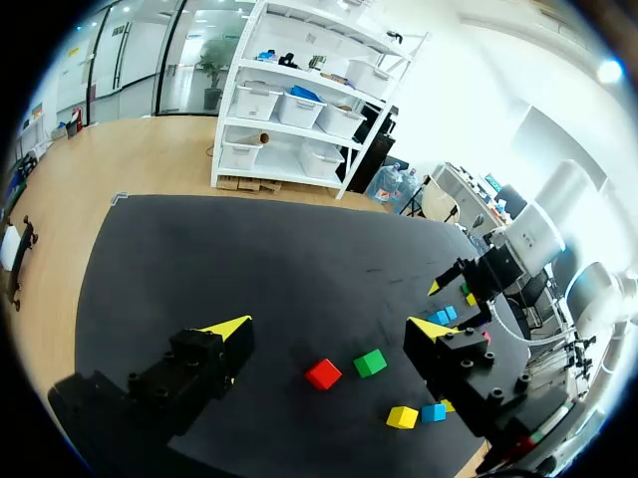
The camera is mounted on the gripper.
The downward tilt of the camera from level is 42 deg.
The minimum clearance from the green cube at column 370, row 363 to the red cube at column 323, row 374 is 4 centimetres.
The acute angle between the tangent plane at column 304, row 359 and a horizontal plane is 0 deg.
